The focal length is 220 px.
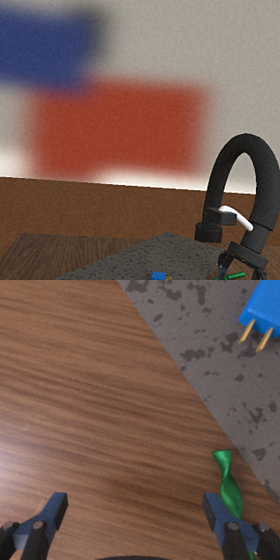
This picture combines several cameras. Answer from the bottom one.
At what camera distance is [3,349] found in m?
0.166

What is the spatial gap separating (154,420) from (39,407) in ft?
0.288

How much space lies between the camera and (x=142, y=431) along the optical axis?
158mm

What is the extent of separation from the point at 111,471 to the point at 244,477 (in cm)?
9.2

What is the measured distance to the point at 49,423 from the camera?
0.160 m

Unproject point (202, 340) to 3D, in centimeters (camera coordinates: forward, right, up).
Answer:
(15.9, 4.5, 5.7)

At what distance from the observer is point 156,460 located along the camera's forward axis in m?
0.156

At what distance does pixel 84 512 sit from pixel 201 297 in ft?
0.585

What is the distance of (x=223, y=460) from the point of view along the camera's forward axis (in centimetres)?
14.4

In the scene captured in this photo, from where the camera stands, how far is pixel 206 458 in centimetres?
15.5

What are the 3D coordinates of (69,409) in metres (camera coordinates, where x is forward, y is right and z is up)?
(0.161, -0.053, 0.008)

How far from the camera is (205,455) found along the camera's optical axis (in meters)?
0.155

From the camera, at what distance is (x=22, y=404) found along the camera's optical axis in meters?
0.162

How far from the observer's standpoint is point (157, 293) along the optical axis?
0.163 meters

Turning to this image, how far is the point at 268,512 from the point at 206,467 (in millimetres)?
50

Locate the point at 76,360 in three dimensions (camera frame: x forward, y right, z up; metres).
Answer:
(0.163, -0.049, 0.045)
